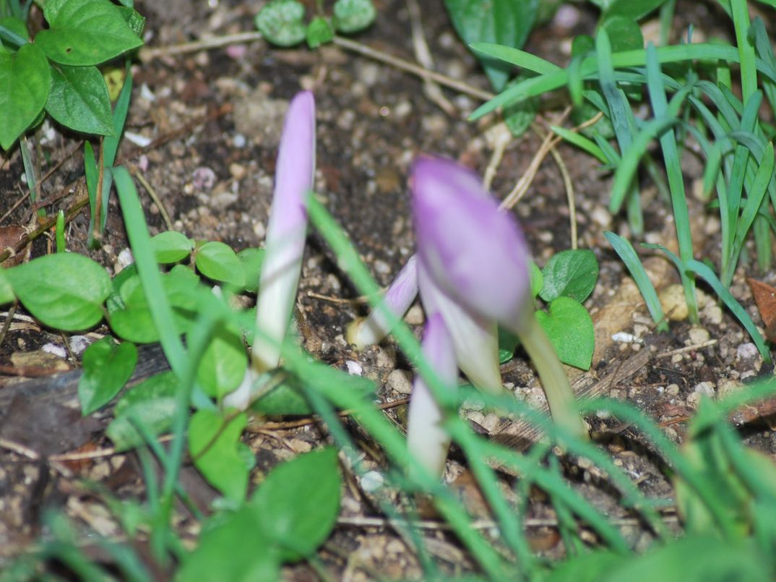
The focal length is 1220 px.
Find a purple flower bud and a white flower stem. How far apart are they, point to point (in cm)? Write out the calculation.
Purple flower bud: at (282, 242), depth ≈ 35.3 cm
White flower stem: at (552, 377), depth ≈ 36.4 cm
Gap across the image ≈ 8.9 cm
Depth gap = 36.4 - 35.3 = 1.1 cm
Distance = √(gap across the image² + depth gap²) = √(8.9² + 1.1²) = 9.0 cm
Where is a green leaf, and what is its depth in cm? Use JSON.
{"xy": [300, 502], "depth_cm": 32.2}
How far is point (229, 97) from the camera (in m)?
0.471
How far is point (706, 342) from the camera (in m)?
0.419
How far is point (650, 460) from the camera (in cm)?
38.1
